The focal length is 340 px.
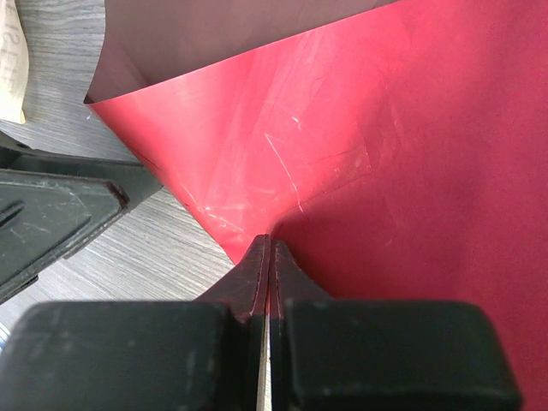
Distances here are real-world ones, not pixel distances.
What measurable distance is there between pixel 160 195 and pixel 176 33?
0.278ft

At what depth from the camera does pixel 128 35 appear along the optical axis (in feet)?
0.537

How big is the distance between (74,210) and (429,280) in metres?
0.137

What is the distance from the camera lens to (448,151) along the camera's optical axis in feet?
0.347

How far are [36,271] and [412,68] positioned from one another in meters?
0.154

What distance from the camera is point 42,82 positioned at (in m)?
0.222

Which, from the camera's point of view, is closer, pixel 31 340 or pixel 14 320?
pixel 31 340

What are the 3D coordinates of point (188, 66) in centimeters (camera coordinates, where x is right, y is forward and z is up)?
(-3.9, 14.9, 6.2)

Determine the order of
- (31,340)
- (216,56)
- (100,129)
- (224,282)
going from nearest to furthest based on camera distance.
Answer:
(31,340)
(224,282)
(216,56)
(100,129)

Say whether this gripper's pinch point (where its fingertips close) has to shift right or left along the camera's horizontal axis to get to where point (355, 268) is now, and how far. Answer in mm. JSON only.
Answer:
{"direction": "right", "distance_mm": 35}

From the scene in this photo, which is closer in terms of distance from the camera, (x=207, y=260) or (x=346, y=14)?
(x=346, y=14)

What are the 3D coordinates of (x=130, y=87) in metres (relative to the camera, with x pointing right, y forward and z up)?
(-0.073, 0.168, 0.059)

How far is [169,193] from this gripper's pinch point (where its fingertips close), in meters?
0.069

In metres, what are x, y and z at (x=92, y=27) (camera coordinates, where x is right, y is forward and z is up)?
(-0.098, 0.177, 0.095)

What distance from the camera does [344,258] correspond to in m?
0.135

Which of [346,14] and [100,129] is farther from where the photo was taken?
[100,129]

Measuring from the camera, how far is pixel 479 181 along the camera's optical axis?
104 millimetres

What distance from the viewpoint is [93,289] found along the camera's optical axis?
282mm

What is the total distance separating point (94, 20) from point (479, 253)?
0.684 feet

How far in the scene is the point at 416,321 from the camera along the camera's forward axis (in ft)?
0.109

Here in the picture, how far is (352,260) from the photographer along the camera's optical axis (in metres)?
0.134

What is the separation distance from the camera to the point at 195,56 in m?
0.145

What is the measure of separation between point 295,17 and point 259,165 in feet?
0.187

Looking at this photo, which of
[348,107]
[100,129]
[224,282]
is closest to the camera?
[224,282]

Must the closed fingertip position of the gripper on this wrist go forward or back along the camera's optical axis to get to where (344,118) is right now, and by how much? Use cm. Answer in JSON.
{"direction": "back", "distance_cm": 3.1}

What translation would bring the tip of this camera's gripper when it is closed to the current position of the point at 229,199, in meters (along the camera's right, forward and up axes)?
(-0.018, 0.005, 0.020)
